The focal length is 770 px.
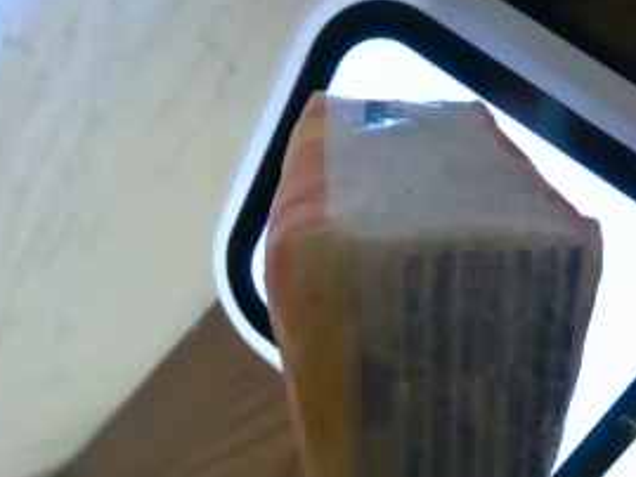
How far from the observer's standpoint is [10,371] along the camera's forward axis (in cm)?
31.5

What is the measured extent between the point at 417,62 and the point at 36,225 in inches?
5.66

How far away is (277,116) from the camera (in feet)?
0.486

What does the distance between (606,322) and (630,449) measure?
0.023 metres

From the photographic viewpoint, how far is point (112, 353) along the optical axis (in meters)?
0.334

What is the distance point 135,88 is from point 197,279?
0.382 feet

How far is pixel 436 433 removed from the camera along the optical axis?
0.060 m

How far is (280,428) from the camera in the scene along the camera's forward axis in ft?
0.983

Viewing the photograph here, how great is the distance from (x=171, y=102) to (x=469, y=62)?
0.104 m

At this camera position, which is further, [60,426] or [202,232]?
[60,426]

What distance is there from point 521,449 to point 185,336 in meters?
0.298

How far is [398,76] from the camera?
0.134 m

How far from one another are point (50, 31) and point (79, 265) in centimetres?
10.5

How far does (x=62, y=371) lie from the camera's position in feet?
1.093

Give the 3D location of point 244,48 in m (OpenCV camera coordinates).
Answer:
(-0.017, -0.047, 0.200)

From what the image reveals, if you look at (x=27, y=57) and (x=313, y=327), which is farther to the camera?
(x=27, y=57)

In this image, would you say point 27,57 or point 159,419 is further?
point 159,419

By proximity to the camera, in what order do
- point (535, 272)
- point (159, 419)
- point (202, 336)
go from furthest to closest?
point (159, 419) → point (202, 336) → point (535, 272)

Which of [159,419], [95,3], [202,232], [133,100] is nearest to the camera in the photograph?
[95,3]

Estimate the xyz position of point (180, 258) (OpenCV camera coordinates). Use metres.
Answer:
(-0.048, 0.008, 0.284)

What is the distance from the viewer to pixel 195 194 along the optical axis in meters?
0.251

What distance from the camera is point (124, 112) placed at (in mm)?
205

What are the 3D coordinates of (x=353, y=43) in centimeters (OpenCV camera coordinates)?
(0.7, -3.4, 13.7)
